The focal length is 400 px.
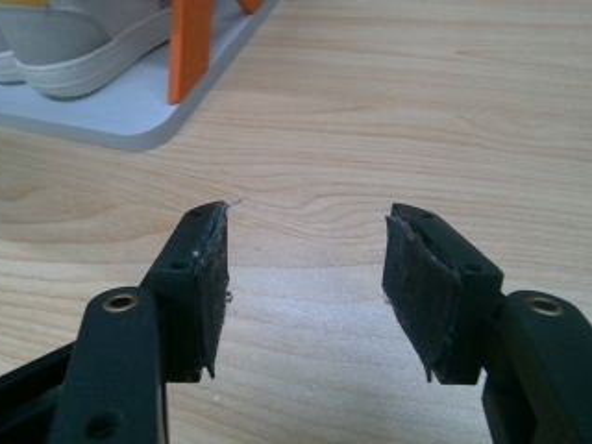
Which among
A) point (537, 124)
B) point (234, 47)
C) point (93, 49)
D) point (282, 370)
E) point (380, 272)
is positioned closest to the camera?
point (282, 370)

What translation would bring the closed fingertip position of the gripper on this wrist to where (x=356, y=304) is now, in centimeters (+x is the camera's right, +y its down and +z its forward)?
(2.0, 2.5, 4.3)

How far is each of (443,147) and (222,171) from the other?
11.1cm

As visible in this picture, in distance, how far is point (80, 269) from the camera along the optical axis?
6.94 inches

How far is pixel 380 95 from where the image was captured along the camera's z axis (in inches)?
9.14

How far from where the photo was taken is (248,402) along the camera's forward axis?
0.137 meters

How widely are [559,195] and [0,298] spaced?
24.9cm

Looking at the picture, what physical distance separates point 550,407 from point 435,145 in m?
0.167

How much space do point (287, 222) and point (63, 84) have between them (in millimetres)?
164

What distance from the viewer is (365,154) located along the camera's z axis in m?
0.204

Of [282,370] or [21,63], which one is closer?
[282,370]

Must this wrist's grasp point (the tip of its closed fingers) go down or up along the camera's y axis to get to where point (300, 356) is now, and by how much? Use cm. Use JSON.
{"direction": "down", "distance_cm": 4.2}

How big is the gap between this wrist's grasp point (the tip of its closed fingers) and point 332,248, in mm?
61

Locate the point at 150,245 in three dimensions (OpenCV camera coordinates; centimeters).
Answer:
(-6.7, 1.1, 18.1)

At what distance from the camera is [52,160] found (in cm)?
22.5

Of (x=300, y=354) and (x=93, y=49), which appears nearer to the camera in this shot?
(x=300, y=354)

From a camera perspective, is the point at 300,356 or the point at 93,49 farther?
the point at 93,49

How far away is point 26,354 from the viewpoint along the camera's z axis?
0.153 meters

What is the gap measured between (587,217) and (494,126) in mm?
62

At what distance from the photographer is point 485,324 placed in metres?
0.076

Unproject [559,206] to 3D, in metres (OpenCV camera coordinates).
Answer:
(0.112, -0.007, 0.176)

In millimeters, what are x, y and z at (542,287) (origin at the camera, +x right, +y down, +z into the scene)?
(92, 25, 154)

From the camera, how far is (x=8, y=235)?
19.2 cm

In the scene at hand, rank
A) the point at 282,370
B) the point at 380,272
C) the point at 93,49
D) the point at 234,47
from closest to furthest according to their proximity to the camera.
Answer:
the point at 282,370 → the point at 380,272 → the point at 93,49 → the point at 234,47

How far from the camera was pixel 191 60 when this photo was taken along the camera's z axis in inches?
8.88

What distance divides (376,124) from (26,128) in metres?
0.214

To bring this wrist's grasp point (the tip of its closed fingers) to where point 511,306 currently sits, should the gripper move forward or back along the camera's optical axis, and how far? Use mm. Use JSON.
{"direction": "back", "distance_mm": 43}
